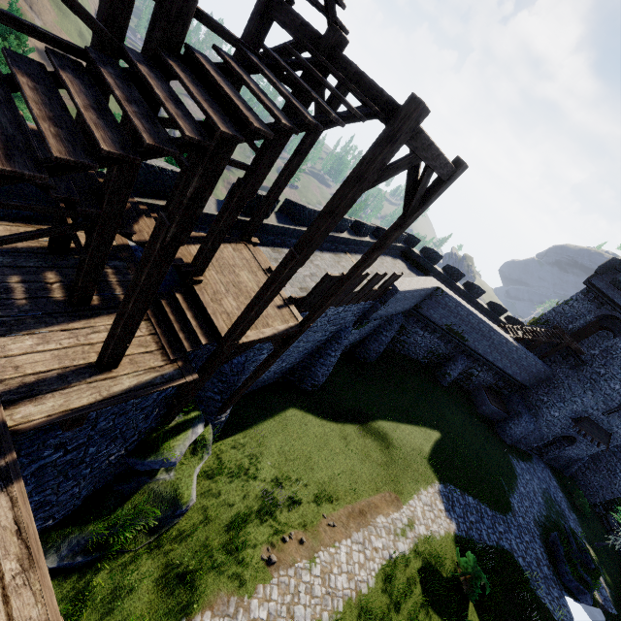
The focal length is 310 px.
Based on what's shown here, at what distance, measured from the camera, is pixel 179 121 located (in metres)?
3.22

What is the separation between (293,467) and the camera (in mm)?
15312

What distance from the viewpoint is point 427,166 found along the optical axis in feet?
19.7

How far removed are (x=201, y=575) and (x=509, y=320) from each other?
3276cm

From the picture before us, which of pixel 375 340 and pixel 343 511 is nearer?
pixel 343 511

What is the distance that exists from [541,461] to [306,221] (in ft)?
117

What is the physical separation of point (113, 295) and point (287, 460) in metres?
11.9

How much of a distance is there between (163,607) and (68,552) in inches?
123

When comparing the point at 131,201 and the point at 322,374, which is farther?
the point at 322,374

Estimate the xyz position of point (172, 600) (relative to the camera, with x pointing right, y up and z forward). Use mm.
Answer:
(-4046, -8475, 9086)

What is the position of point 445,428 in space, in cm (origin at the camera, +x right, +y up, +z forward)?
(1059, -922, 2428)

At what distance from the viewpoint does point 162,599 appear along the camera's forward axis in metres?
9.07

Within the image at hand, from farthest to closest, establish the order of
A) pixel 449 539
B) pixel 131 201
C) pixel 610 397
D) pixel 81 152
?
pixel 610 397 → pixel 449 539 → pixel 131 201 → pixel 81 152

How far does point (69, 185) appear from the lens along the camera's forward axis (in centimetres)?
482

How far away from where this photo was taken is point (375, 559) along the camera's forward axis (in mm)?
13211

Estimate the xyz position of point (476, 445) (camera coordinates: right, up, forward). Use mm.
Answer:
(13457, -10946, 25109)

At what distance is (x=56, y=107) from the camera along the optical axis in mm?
3086

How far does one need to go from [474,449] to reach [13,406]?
92.0 feet

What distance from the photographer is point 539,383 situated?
3002cm

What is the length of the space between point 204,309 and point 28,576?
524 cm

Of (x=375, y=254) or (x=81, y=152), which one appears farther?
(x=375, y=254)

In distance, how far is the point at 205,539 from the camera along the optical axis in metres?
10.7

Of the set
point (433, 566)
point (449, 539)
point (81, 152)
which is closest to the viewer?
point (81, 152)
